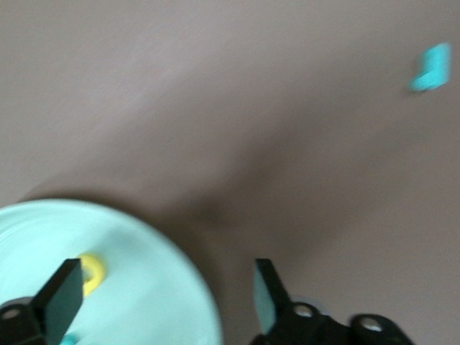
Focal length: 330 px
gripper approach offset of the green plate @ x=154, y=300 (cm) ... 5.6
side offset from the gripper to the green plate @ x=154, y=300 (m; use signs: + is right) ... -0.014
